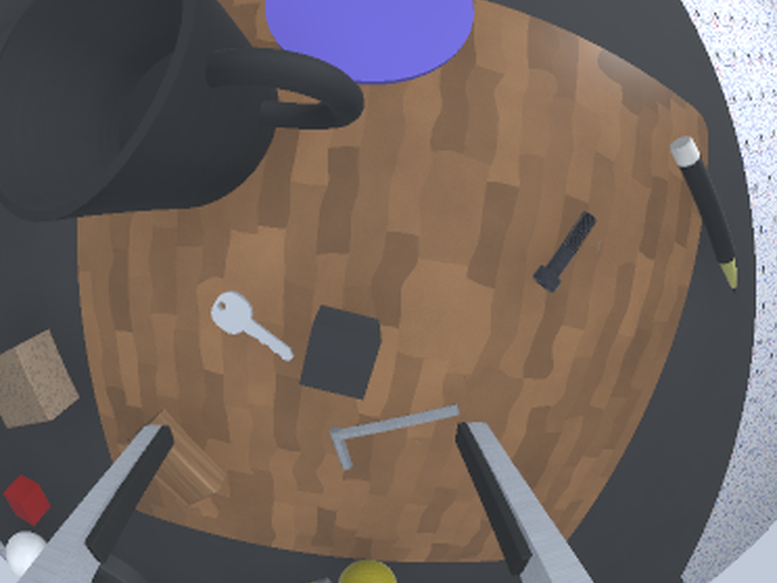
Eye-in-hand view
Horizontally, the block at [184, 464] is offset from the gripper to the left.
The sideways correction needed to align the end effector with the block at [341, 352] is 8 millimeters to the right.
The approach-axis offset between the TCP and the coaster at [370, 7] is 70 millimeters.
